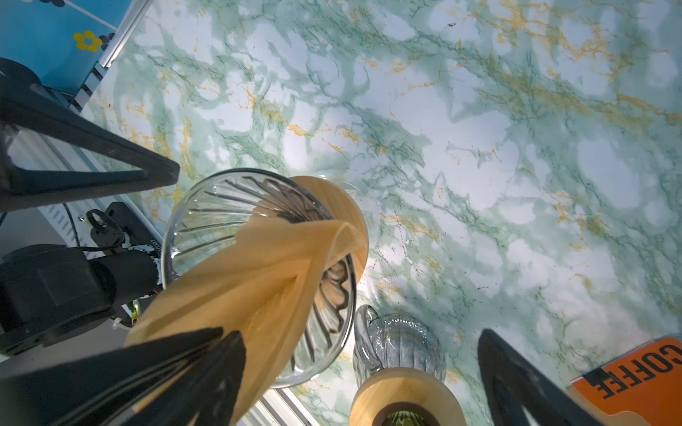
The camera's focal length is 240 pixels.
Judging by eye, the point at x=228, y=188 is thirteen centimetres from the camera.
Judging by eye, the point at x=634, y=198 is twenty-six centimetres from the camera.
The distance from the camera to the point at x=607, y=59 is twenty-five centimetres.
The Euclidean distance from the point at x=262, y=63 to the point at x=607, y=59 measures thirty-nine centimetres.
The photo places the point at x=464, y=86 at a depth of twenty-seven centimetres.
